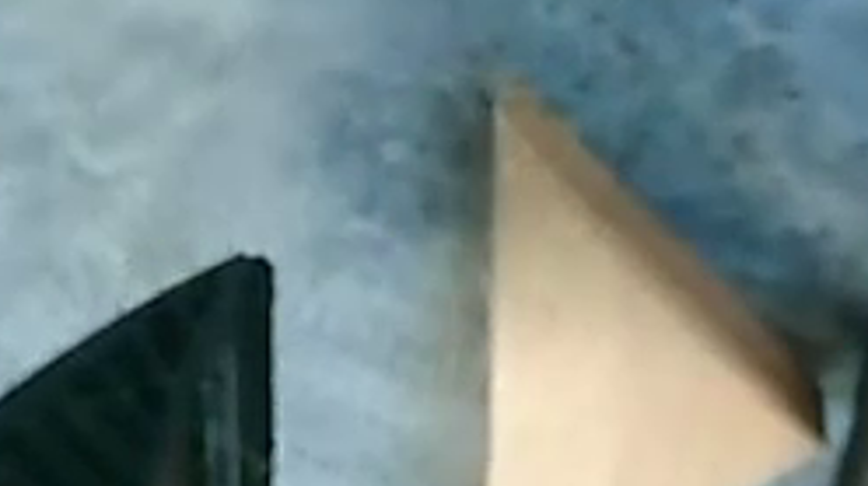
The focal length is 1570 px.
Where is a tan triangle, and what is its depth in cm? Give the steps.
Position in the image: (645, 400)
Edges: (493, 368), (811, 374)
Size in the image = sqrt((811 - 493)**2 + (374 - 368)**2) = 318 px
Real size ~ 2.4 cm
Distance = focal length * real size / size in the image = 1570 * 2.4 / 318 = 11.8 cm
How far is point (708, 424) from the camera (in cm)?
11.6
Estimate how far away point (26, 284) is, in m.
0.137
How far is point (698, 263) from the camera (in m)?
0.118
